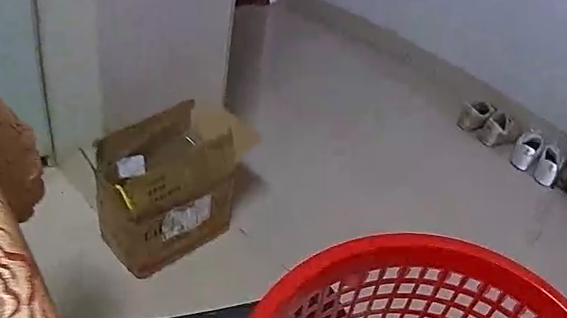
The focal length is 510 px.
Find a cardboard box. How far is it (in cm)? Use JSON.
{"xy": [155, 217], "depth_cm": 96.3}
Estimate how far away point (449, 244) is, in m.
0.255
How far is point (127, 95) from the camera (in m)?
0.950
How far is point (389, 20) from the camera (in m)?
1.956
